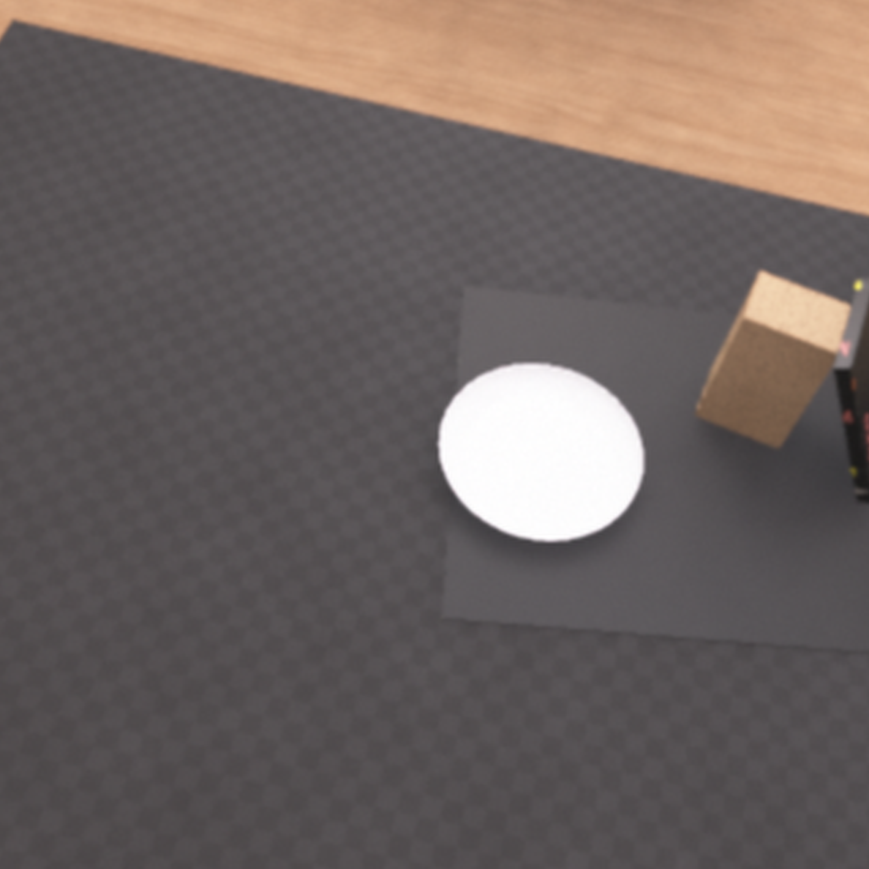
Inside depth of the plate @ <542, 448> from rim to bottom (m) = 0.011
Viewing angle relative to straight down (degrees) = 33
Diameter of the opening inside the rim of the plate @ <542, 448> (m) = 0.129
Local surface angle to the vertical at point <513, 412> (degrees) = 89
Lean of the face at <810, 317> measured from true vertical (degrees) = 90
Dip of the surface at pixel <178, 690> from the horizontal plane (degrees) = 0
